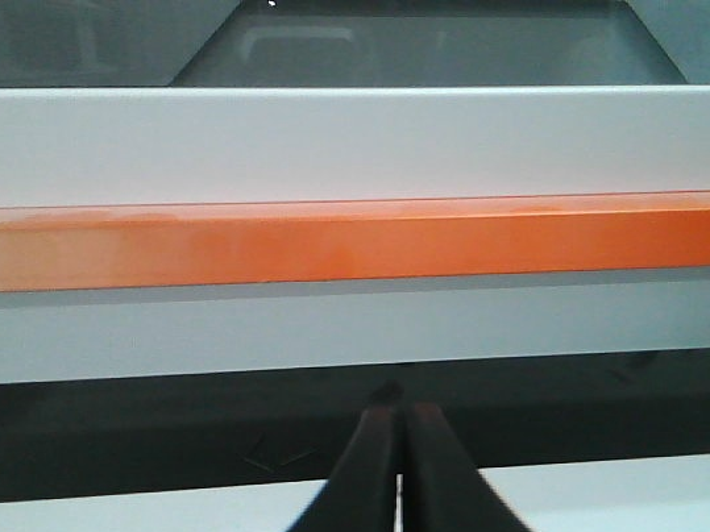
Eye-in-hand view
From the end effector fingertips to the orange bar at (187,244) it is 11.3 cm.
